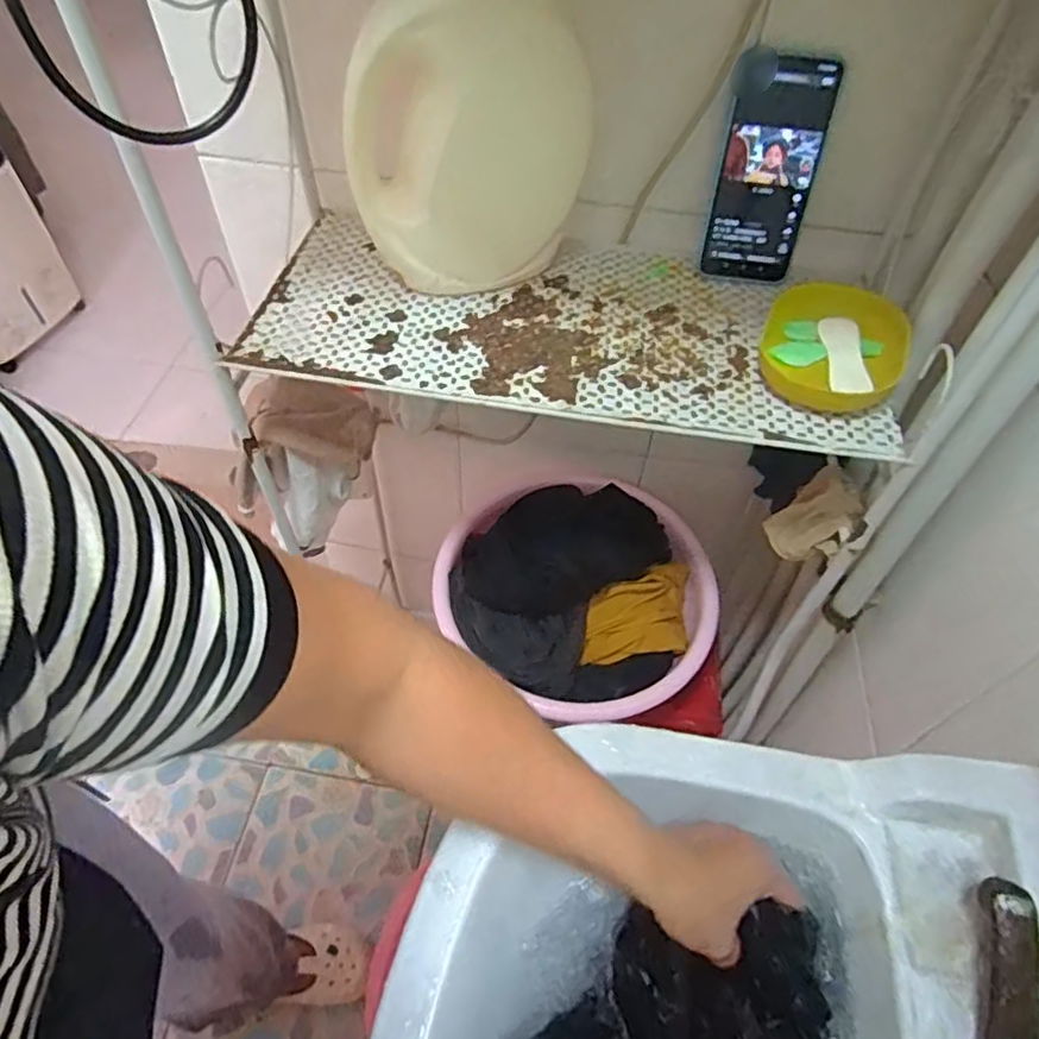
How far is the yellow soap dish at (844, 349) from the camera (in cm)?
55.1
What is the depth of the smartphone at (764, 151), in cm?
59.2
